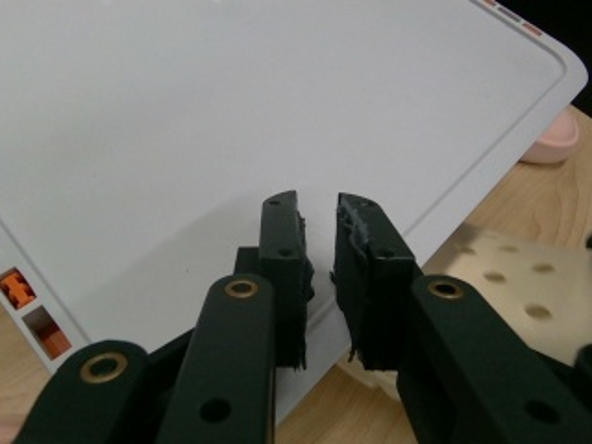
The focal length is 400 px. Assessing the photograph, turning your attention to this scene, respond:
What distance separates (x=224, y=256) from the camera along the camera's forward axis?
0.309ft

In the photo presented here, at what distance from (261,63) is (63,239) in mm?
92

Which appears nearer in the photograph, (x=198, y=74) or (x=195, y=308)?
(x=195, y=308)

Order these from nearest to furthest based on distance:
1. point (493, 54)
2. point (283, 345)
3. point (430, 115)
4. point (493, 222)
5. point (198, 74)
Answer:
point (283, 345)
point (198, 74)
point (430, 115)
point (493, 54)
point (493, 222)

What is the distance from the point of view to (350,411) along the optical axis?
10.03 inches

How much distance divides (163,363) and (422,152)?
0.114 m

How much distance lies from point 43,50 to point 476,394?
0.143m

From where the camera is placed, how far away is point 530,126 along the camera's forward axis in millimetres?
161

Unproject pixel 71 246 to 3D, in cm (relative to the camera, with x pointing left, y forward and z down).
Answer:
(5.7, 9.9, 0.6)

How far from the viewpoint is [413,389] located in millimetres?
76

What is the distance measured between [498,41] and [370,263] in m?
0.169

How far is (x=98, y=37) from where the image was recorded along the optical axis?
132 millimetres

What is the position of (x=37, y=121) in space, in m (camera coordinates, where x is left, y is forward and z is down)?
(0.071, 0.106, -0.028)

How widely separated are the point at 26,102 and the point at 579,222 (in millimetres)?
445

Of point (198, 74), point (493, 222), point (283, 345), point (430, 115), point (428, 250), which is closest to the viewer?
point (283, 345)

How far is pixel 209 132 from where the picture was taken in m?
0.118

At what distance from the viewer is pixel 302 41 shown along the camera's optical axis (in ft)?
0.536

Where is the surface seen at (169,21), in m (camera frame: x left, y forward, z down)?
(0.048, 0.150, -0.076)

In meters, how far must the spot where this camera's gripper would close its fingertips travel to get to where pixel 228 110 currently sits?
0.048

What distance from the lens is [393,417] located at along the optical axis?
0.259m

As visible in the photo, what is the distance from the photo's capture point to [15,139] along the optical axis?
0.365 ft

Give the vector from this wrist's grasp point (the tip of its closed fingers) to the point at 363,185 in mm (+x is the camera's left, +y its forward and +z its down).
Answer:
(-15, 6, -12)

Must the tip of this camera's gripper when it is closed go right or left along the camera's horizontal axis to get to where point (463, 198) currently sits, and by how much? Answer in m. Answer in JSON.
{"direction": "right", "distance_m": 0.050}

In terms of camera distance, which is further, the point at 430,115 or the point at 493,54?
the point at 493,54

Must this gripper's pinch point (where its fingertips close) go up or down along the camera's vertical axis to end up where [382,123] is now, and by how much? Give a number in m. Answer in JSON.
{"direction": "up", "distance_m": 0.038}

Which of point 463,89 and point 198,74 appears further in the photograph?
point 463,89

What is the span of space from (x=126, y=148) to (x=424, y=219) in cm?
8.6
